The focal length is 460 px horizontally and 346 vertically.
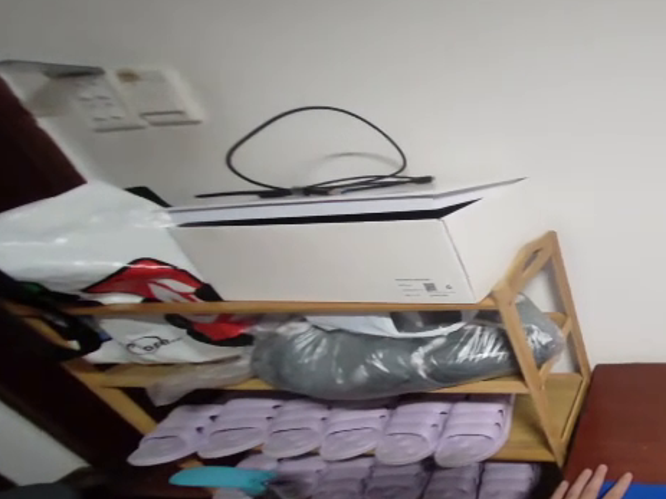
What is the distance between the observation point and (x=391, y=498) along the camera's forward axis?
2.937ft

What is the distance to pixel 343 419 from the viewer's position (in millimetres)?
850

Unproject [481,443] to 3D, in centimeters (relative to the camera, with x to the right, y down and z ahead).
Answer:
(17.4, 37.3, 66.4)

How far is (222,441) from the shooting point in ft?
3.146

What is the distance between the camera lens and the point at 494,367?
561 millimetres

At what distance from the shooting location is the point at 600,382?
0.705 meters

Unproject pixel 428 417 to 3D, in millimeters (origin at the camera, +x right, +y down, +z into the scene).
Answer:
(114, 342, 749)

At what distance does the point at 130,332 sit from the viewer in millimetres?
937

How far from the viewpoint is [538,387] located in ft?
1.750

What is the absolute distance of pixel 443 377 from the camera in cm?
58.7

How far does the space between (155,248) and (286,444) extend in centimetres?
42.8

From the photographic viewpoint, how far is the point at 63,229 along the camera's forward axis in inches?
31.42

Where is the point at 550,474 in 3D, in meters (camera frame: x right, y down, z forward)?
(0.311, 0.517, 0.726)
